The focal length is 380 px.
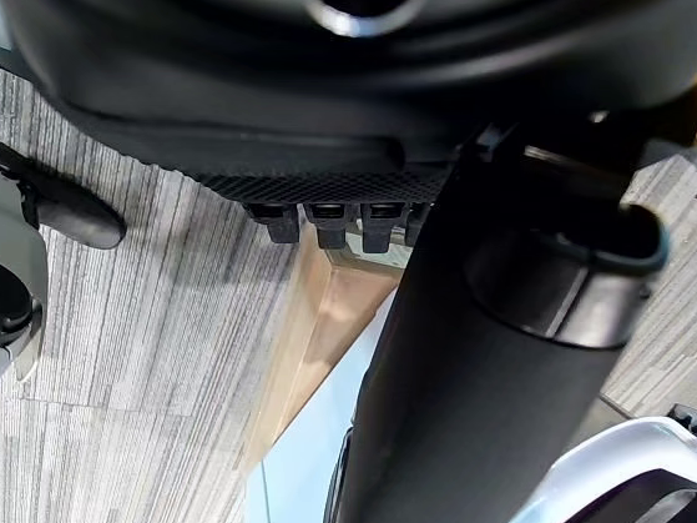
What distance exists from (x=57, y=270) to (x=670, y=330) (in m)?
1.30

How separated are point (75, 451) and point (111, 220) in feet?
1.59

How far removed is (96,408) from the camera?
0.67 metres

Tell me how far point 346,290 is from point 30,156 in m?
0.42

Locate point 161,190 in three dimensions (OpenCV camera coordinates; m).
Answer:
(-0.255, -0.097, 0.526)

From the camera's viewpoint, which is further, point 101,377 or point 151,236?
point 101,377

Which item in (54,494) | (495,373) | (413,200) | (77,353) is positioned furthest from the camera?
(54,494)

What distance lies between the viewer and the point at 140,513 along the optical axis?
80.8 cm

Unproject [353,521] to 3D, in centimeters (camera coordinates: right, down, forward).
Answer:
(0.1, 5.6, 7.9)

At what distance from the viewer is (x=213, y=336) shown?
0.65 meters

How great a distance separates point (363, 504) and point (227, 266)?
0.56m

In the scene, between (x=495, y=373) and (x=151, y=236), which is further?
(x=151, y=236)

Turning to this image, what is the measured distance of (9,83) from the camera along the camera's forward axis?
1.448 feet

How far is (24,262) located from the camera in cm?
31.9

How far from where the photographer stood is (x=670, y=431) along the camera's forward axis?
212mm

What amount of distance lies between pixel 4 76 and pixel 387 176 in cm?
56.9

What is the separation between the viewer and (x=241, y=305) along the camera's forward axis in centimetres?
63.2

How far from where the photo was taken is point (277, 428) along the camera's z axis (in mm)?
570

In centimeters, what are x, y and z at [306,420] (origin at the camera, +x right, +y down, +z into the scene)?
(-5.8, 22.0, 51.5)

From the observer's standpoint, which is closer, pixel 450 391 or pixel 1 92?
pixel 450 391

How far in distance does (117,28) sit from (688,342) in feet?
4.39

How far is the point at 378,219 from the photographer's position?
5.46 inches

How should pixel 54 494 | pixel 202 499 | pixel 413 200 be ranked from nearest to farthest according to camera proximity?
1. pixel 413 200
2. pixel 54 494
3. pixel 202 499
